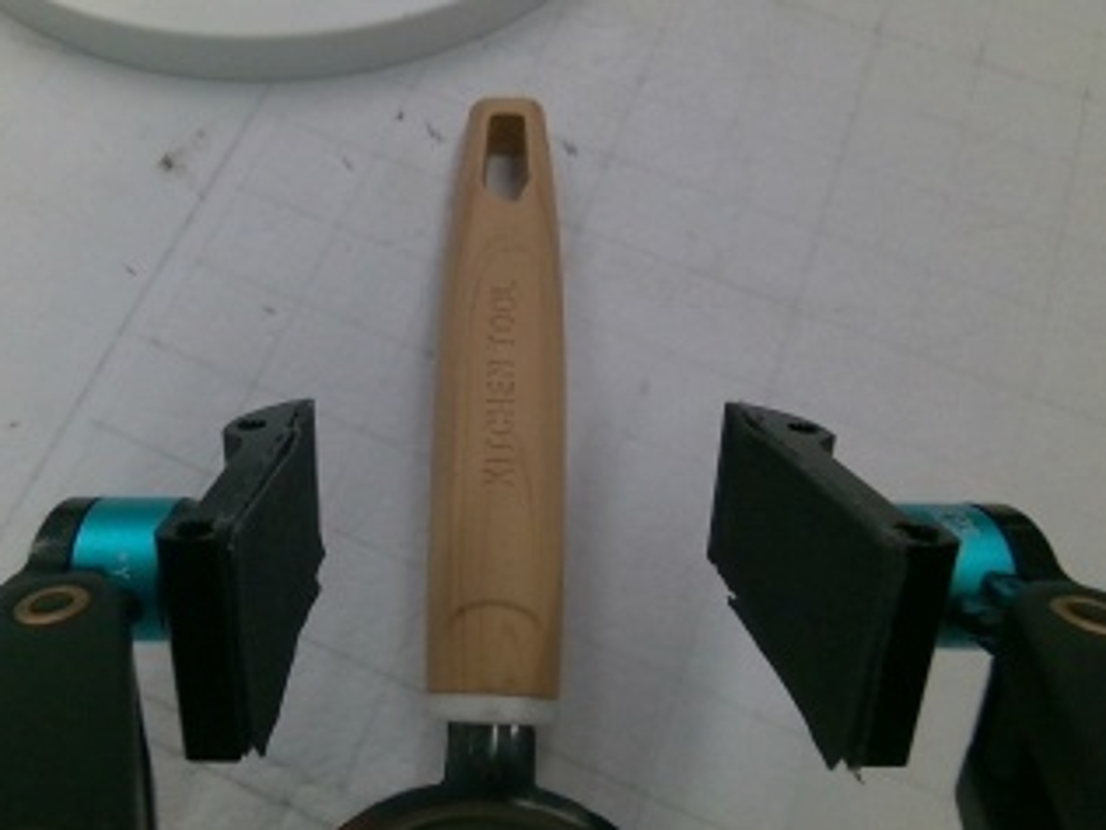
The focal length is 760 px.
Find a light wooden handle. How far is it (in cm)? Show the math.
Location: (498, 376)
Edge pixels: (437, 401), (563, 404)
Size in pixels = sqrt((563 - 437)**2 + (404 - 401)**2) = 126 px
Real size ~ 2.2 cm
Depth = focal length * real size / size in pixels = 760 * 2.2 / 126 = 13.3 cm
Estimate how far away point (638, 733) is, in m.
0.132
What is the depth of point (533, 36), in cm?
18.1
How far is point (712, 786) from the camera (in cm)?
12.9
